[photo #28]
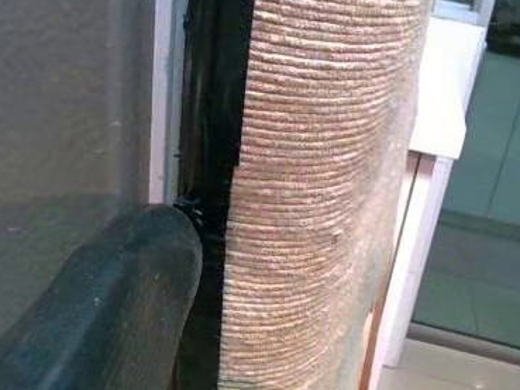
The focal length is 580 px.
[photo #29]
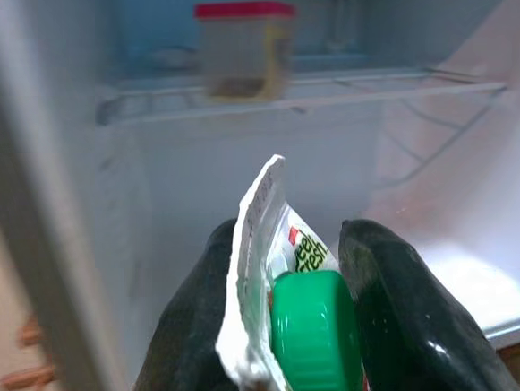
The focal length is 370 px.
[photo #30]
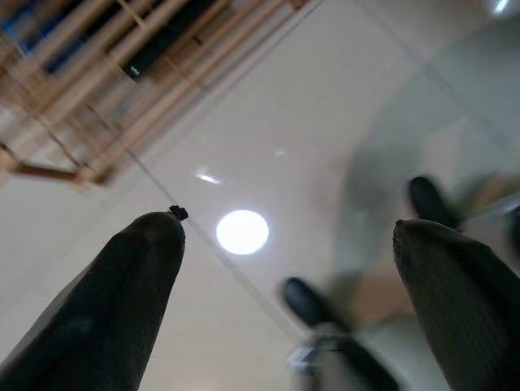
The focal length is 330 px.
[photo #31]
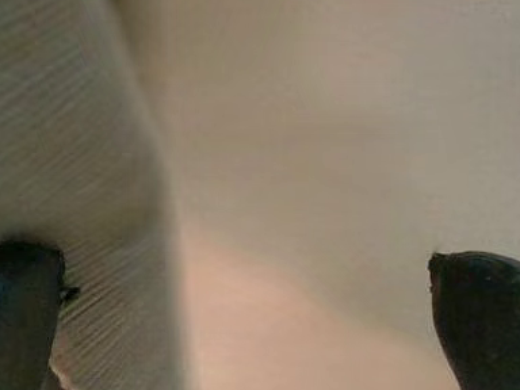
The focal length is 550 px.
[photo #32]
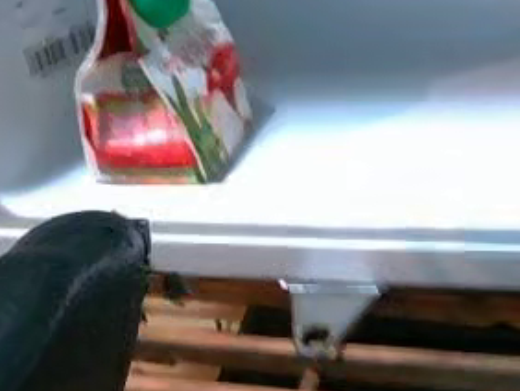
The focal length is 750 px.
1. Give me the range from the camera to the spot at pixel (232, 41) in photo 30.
689 mm.
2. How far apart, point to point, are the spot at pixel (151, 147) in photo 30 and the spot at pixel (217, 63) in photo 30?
226 mm.
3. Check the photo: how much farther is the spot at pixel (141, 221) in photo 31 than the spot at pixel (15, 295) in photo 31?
42 mm.
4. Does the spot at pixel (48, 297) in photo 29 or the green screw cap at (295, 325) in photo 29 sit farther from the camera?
The spot at pixel (48, 297) in photo 29.
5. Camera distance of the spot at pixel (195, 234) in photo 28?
96 mm.
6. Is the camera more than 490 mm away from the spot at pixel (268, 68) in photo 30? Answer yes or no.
Yes.
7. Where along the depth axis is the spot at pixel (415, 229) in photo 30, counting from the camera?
89 mm.
